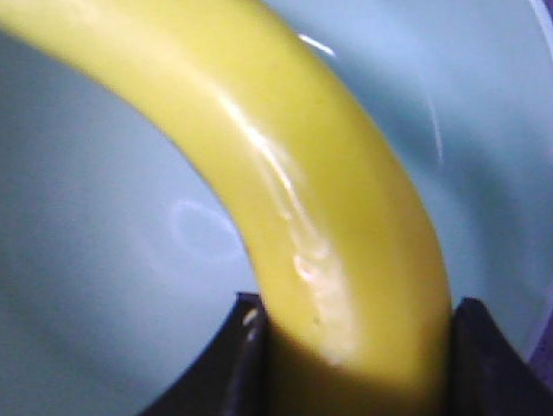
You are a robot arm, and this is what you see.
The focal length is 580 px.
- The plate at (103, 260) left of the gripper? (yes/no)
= yes
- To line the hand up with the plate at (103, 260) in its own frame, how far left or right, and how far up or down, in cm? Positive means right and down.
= [-8.5, 3.0]
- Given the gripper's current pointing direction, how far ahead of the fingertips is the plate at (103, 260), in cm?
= 8.8
